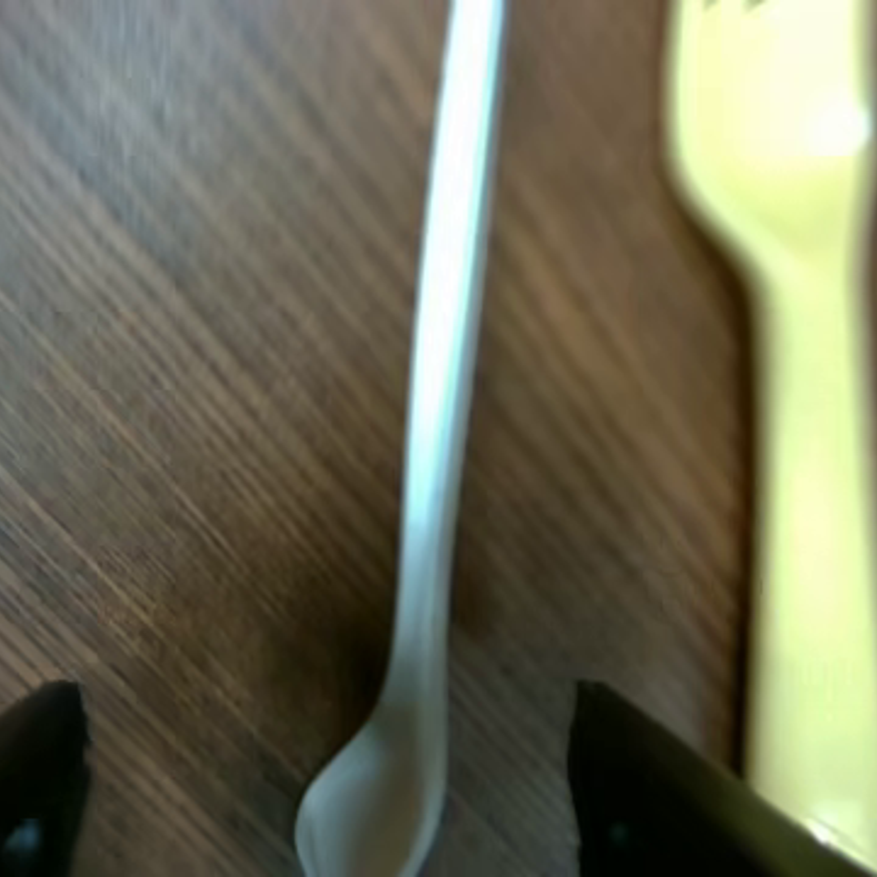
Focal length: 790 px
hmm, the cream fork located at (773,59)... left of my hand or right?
right

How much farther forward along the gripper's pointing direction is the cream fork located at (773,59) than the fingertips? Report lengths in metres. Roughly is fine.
0.04

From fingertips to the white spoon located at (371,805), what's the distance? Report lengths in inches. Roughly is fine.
1

